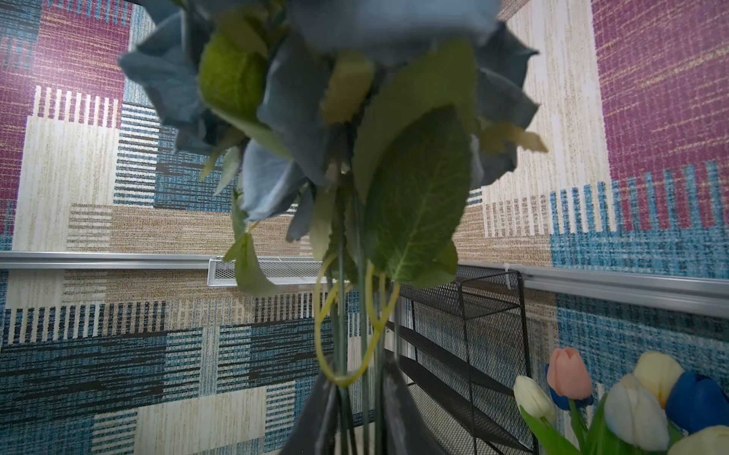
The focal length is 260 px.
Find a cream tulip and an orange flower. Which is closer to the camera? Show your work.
Cream tulip: pixel (530, 395), depth ≈ 27.2 cm
Orange flower: pixel (568, 378), depth ≈ 24.2 cm
Depths: 24.2 < 27.2
Closer to the camera: orange flower
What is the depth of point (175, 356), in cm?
56.9
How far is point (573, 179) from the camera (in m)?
0.369
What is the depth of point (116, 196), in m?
0.547
